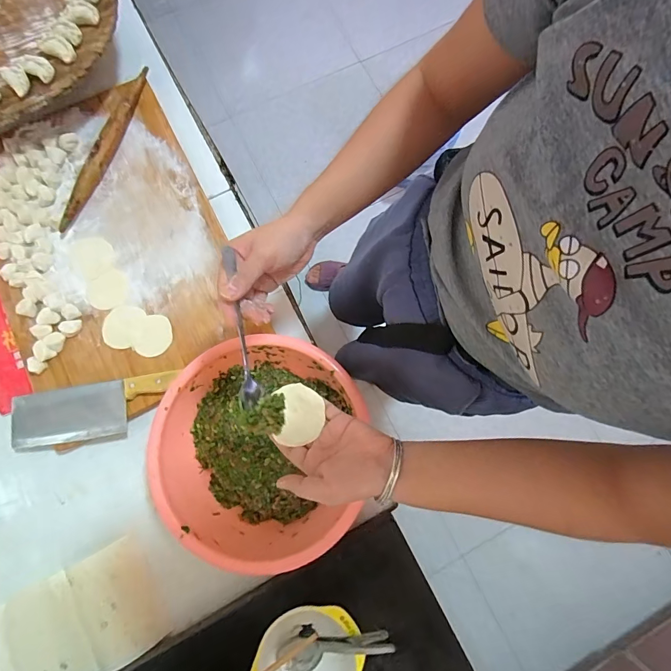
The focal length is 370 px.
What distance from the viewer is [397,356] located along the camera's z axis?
1.627ft

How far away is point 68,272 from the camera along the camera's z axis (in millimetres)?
605

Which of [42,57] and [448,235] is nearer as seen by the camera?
[448,235]

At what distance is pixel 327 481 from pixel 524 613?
1.338 m

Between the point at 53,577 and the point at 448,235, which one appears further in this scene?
the point at 53,577

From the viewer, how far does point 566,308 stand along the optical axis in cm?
23.8

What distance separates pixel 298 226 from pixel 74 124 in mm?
607

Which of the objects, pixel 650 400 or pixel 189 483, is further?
pixel 189 483

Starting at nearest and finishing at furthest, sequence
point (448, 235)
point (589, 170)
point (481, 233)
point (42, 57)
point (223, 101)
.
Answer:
point (589, 170) < point (481, 233) < point (448, 235) < point (42, 57) < point (223, 101)

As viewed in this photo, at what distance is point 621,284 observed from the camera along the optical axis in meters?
0.207

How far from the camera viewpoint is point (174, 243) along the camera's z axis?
0.617m

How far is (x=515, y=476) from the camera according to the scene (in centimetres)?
34.8

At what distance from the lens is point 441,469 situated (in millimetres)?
361

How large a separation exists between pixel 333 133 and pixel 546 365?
1.540 m

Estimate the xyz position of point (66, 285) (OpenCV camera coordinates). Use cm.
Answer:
(-44.2, -8.6, 60.2)

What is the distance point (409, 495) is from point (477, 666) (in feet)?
4.164

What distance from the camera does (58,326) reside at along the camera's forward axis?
581 millimetres

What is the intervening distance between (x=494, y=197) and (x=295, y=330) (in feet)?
1.364

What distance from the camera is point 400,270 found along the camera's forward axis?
0.449m

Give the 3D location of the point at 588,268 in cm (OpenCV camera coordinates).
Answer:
(14.3, -3.9, 21.3)

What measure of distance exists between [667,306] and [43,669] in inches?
32.44

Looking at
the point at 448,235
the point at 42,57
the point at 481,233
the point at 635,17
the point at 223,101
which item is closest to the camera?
the point at 635,17

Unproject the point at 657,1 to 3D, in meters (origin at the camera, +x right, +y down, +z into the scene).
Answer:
(0.140, -0.146, 0.155)
